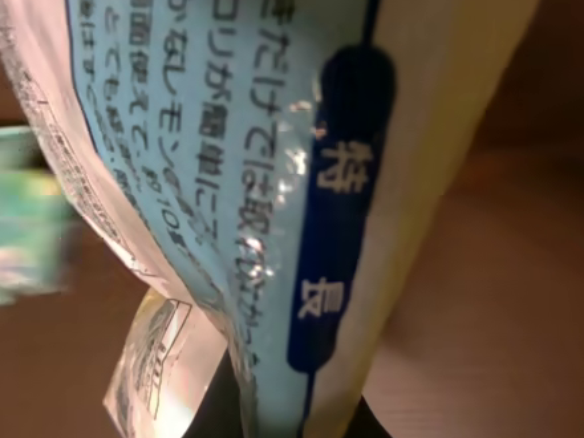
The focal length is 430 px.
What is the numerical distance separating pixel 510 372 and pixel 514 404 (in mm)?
16

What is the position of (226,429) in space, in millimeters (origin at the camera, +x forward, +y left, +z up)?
(61, 9, -30)

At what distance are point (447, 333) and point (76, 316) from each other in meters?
0.23

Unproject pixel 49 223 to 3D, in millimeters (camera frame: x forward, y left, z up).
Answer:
(260, 151, -3)

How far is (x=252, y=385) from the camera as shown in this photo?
0.212ft

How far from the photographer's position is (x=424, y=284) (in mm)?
243

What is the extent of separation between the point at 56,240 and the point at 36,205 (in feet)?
0.09

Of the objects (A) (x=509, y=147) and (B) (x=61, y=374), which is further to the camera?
(B) (x=61, y=374)

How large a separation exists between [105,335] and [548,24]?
32.2 cm

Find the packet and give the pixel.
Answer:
[247,183]

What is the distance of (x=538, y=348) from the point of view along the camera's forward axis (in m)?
0.23

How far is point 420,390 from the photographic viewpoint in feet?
0.78

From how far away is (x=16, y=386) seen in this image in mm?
286

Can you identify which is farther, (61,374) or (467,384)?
(61,374)

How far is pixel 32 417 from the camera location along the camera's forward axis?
0.28m

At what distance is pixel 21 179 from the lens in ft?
0.87

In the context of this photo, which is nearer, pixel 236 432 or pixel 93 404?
pixel 236 432

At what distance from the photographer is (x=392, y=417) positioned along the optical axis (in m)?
0.24
